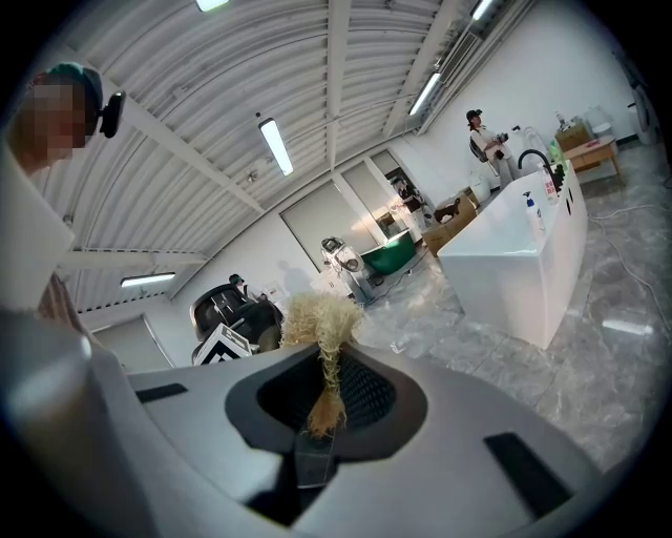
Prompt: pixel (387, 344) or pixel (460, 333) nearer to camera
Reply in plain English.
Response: pixel (460, 333)

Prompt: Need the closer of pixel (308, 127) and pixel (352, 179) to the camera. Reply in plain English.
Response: That's pixel (308, 127).

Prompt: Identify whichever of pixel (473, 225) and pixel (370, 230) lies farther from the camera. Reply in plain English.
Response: Looks like pixel (370, 230).

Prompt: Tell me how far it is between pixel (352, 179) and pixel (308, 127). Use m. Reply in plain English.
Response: roughly 1.86 metres

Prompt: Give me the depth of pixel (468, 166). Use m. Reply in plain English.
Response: That's 3.05 metres.

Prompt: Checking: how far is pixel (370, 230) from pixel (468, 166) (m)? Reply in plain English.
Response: Close to 3.34 metres.

